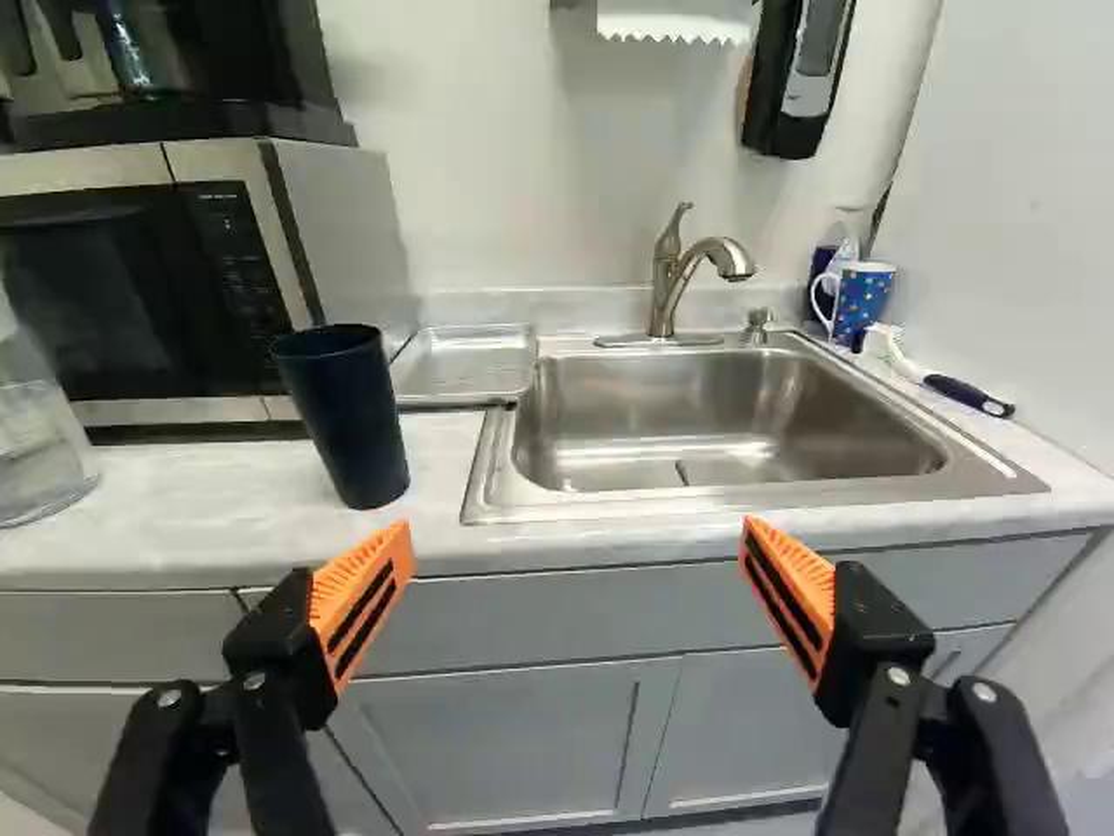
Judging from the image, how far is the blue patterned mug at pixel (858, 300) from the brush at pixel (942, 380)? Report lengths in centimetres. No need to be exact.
21
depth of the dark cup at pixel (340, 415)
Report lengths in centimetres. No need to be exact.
36
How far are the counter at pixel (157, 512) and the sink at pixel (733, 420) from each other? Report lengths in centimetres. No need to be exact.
88
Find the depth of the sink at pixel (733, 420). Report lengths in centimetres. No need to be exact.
85
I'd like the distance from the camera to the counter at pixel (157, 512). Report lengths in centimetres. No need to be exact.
41
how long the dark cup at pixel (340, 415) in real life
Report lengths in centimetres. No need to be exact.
18
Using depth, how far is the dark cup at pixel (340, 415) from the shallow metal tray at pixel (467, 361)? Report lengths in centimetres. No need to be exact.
40
